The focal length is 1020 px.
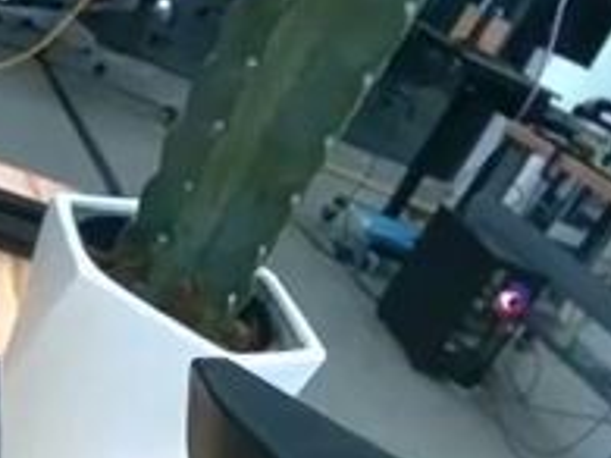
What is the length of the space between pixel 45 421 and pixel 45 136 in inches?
138.29

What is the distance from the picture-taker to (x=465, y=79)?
4860 millimetres

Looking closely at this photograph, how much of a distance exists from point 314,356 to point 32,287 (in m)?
0.133

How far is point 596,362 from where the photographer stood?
3.939m

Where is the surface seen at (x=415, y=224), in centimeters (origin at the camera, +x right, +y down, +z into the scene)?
(45.0, -2.2, 483.5)

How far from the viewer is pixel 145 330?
1.395 feet

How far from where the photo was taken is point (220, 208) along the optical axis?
0.457 metres

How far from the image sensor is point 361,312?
4004 millimetres

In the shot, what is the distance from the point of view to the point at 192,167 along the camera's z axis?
1.475 feet

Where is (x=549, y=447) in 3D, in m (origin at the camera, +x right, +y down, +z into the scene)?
(0.766, 0.717, 3.700)

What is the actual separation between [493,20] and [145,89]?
1.583 m

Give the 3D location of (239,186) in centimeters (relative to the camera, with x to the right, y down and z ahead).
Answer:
(-3.0, -1.8, 45.2)

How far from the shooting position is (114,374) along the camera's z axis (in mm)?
434

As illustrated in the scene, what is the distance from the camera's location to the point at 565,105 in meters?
4.230

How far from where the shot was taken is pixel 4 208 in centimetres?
76.5
